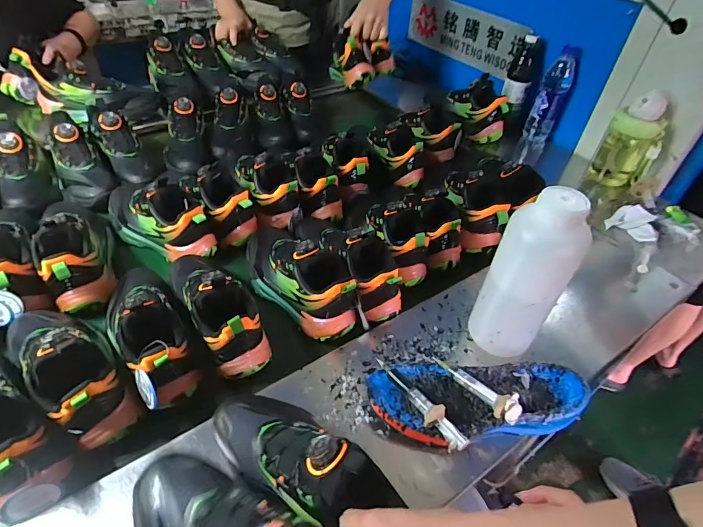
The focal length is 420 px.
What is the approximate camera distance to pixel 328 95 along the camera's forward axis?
4.447ft

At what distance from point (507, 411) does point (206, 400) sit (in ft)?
1.27

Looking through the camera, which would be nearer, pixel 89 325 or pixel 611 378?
pixel 89 325

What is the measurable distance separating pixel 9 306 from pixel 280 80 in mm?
826

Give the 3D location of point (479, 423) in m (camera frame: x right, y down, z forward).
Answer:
(0.153, 0.192, 0.506)

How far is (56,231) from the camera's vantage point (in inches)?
24.21

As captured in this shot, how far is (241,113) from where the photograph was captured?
1002mm

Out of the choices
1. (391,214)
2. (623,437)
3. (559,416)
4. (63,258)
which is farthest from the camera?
(623,437)

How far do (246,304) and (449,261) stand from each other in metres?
0.37

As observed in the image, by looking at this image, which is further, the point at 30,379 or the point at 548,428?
the point at 548,428

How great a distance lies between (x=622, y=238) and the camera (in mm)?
848

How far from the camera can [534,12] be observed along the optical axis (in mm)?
1002

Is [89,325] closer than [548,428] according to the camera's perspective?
No

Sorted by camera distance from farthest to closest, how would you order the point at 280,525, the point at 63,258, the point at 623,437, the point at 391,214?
the point at 623,437
the point at 391,214
the point at 63,258
the point at 280,525

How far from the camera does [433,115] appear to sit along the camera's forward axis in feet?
3.23

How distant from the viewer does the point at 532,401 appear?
1.722 ft

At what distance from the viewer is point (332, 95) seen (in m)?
1.35

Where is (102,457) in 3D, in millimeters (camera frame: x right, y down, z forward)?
(-293, 228, 495)

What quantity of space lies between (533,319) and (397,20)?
118.6 cm

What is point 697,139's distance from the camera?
839 mm

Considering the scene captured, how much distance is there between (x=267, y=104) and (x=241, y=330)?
72.1 centimetres

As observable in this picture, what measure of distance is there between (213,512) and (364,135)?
0.83 metres

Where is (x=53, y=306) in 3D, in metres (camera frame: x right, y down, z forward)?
(-0.437, 0.063, 0.616)
